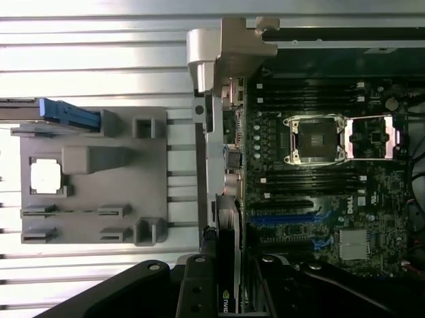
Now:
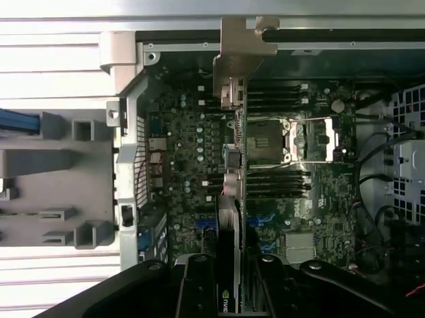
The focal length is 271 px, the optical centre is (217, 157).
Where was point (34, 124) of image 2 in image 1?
[96, 122]
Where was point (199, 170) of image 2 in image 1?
[255, 167]
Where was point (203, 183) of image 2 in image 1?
[262, 180]
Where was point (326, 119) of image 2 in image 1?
[386, 117]
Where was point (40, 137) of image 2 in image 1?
[100, 135]
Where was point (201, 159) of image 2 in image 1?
[258, 156]
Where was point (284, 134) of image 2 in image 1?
[338, 132]
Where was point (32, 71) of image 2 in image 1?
[87, 69]
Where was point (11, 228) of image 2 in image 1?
[69, 225]
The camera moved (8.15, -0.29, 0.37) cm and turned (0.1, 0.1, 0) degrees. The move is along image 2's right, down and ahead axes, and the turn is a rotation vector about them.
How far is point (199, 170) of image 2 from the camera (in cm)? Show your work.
Match in image 1: (255, 167)
Lens distortion: small
Without the rotation = (255, 167) rotated by (-0.1, -0.1, 0) degrees = (255, 167)
Parallax in x = 255 − 199 = 56 px
Pixels from centre = 255 − 217 = 38 px
Depth = (focal length × move right − pixels from centre × move ahead) ÷ parallax = (271 × 8.15 − 38 × 0.37) ÷ 56 = (2208.65 − 14.06) ÷ 56 = 2194.59 ÷ 56 = 39.2 cm
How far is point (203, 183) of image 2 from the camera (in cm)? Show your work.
Match in image 1: (262, 180)
Lens distortion: small
Without the rotation = (262, 180) rotated by (-0.1, -0.1, 0) degrees = (262, 180)
Parallax in x = 262 − 203 = 59 px
Pixels from centre = 262 − 217 = 45 px
Depth = (focal length × move right − pixels from centre × move ahead) ÷ parallax = (271 × 8.15 − 45 × 0.37) ÷ 59 = (2208.65 − 16.65) ÷ 59 = 2192 ÷ 59 = 37.2 cm
